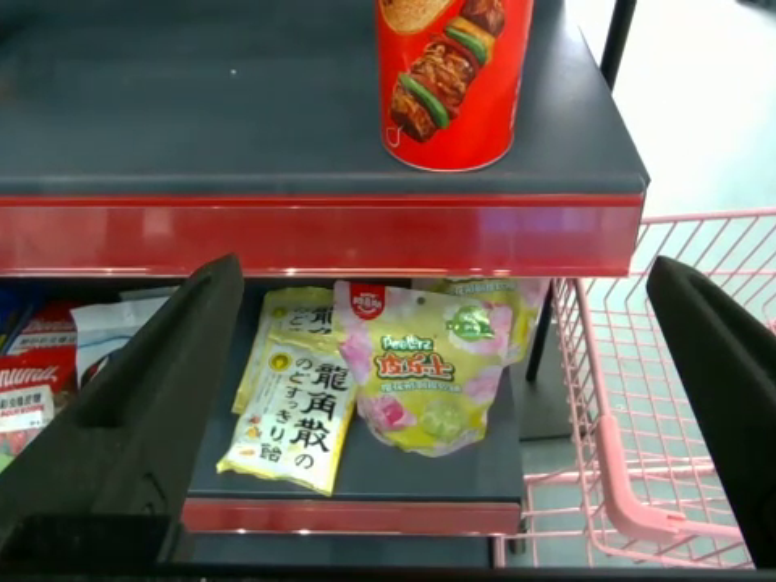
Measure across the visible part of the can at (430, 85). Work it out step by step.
Physical size ≈ 6.0 cm
Endpoints: (380, 85), (519, 85)
Size in the image = 519 - 380 = 139 px
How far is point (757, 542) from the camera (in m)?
0.085
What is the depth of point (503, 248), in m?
0.249
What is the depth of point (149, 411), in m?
0.081
